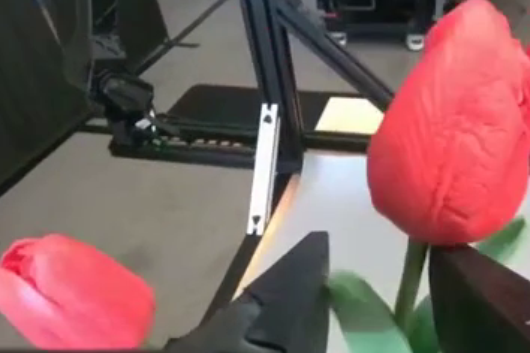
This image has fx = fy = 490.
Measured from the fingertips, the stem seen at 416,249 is 0.007 meters away.
